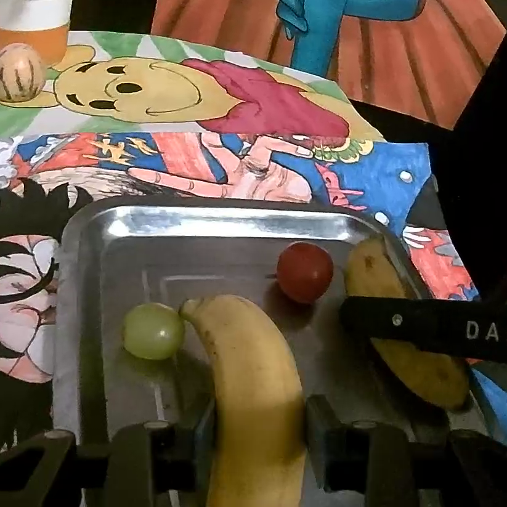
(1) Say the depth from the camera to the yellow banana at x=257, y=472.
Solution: 128 mm
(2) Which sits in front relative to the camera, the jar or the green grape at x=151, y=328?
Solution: The green grape
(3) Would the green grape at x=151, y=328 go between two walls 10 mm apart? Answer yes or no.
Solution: No
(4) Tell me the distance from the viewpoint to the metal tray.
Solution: 241 mm
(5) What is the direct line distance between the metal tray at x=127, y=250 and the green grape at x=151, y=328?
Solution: 69 mm
